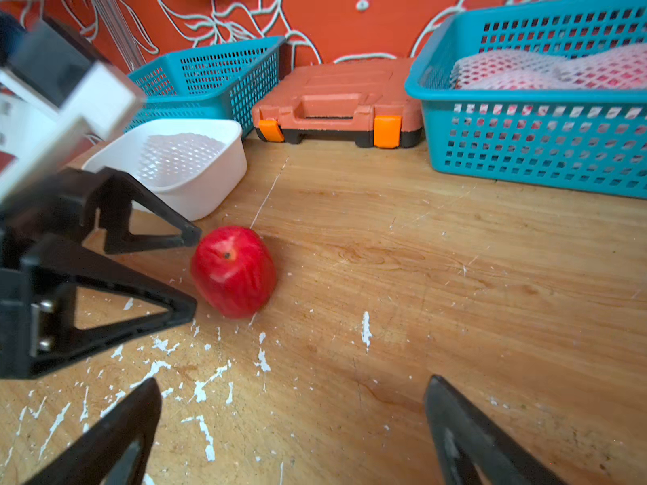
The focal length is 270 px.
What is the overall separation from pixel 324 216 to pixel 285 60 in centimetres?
41.6

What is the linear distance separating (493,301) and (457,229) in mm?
79

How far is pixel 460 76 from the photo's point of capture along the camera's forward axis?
370 millimetres

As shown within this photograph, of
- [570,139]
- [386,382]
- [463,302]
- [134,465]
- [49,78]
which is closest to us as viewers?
[134,465]

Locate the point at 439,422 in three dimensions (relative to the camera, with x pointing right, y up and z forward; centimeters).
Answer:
(3.7, -5.4, 9.3)

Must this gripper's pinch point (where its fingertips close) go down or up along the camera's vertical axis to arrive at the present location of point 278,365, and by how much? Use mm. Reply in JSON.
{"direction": "down", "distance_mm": 46}

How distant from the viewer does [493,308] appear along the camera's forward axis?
0.778 ft

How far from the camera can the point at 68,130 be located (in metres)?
0.121

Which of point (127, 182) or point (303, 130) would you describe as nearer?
point (127, 182)

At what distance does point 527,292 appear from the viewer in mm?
243

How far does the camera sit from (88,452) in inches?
2.34

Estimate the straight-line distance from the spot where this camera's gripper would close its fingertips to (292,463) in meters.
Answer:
0.123

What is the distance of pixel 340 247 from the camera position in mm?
299

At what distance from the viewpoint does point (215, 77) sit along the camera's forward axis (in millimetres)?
611

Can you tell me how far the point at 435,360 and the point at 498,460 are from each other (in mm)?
155

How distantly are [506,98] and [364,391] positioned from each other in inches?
9.83

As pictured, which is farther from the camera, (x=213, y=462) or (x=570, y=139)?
(x=570, y=139)

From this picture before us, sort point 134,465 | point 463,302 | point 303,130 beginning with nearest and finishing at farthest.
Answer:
point 134,465 < point 463,302 < point 303,130

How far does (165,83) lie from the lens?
24.66 inches

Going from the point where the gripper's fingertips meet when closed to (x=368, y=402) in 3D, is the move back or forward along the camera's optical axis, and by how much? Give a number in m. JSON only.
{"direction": "forward", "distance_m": 0.106}

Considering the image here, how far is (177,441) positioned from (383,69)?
1.741 feet

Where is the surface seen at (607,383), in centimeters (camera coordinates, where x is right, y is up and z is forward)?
(18.0, -8.4, 19.8)

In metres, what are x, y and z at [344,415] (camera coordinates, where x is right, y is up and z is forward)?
(0.013, -0.114, 0.197)

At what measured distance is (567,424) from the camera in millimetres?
185

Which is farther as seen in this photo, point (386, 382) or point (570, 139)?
point (570, 139)

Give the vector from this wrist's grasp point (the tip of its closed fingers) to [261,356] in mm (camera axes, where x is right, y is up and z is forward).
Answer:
(-44, -42, 134)

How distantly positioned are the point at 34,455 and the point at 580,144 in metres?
0.518
